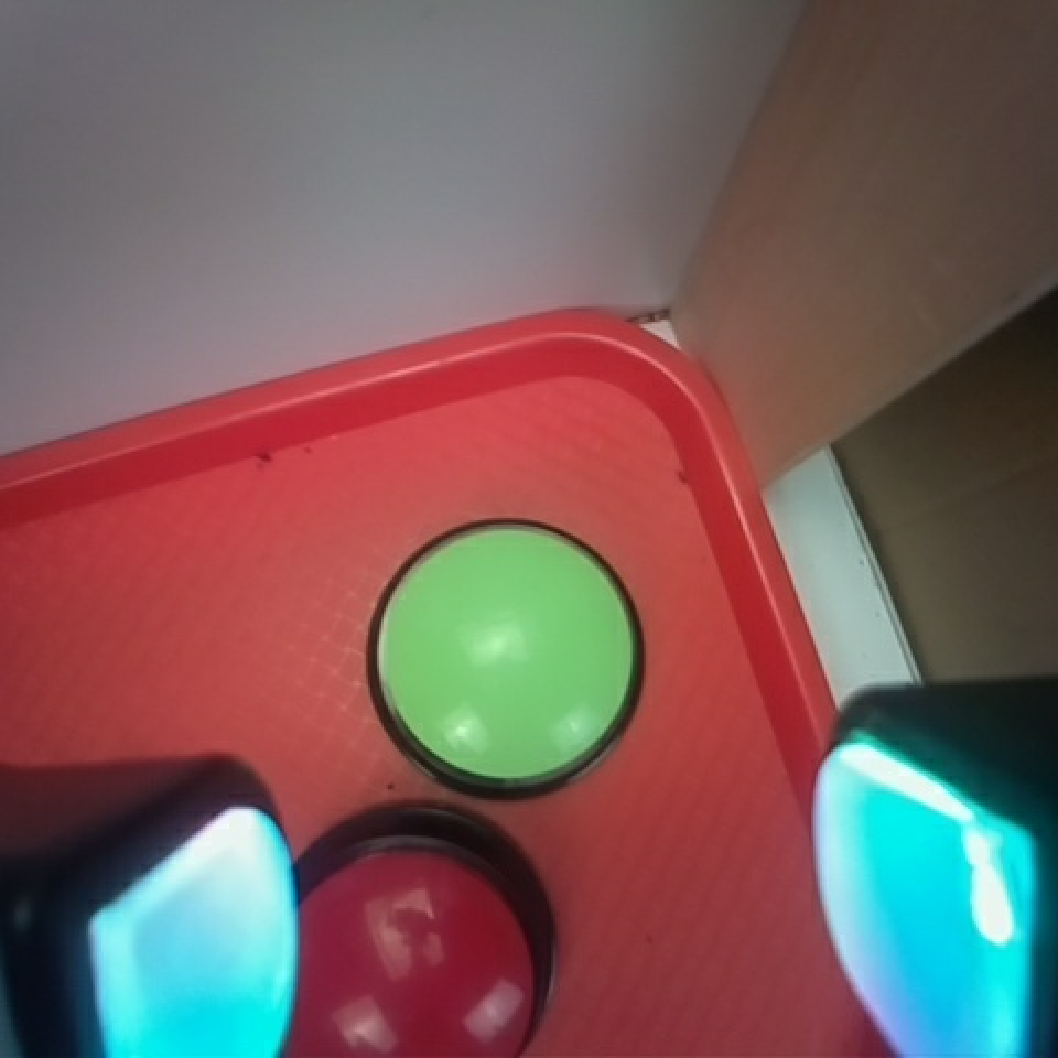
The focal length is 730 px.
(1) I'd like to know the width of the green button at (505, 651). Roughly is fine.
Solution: 3 in, roughly.
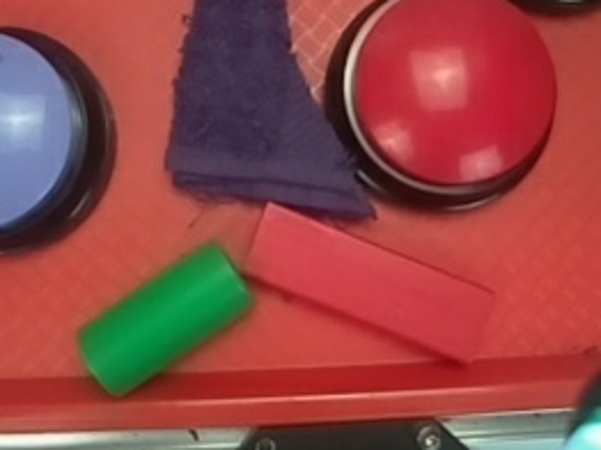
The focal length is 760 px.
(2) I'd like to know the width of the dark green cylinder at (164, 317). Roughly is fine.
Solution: 1 in, roughly.
